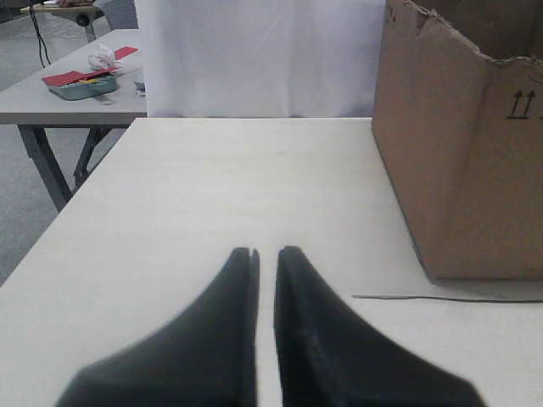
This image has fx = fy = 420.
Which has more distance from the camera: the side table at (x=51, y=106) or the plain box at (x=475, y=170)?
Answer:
side table
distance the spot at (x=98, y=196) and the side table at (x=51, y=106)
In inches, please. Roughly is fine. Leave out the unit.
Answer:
20
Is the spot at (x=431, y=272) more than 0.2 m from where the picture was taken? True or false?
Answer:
true
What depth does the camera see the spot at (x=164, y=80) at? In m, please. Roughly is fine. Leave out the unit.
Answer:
0.68
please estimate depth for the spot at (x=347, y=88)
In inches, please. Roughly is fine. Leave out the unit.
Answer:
26
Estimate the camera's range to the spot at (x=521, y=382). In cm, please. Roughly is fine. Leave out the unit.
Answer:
28
